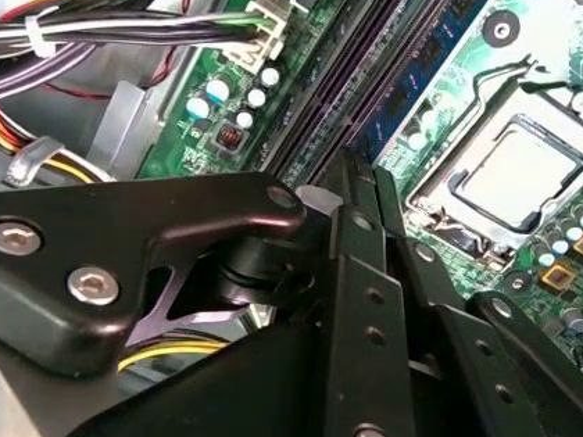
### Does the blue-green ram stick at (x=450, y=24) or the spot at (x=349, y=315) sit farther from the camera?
The blue-green ram stick at (x=450, y=24) is more distant.

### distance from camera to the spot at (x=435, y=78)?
It's about 17.9 cm away.

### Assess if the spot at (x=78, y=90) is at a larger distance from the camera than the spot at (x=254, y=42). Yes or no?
Yes.

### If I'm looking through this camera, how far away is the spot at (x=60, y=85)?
The camera is 21.4 cm from the spot at (x=60, y=85).

